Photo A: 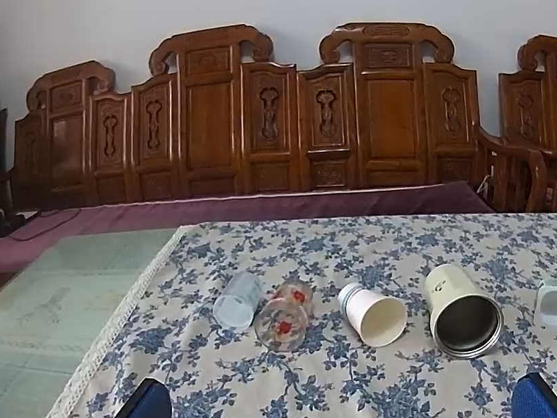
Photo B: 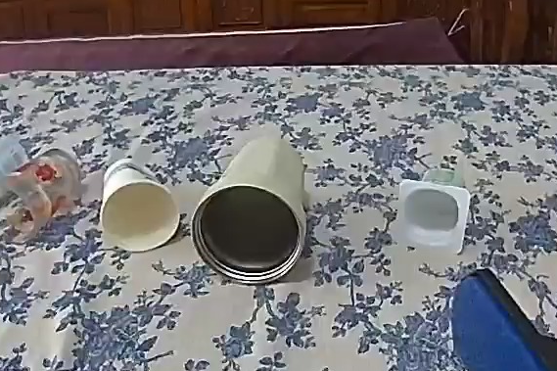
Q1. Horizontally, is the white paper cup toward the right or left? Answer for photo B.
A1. Left

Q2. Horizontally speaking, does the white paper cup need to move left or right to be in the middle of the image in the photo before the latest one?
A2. Left

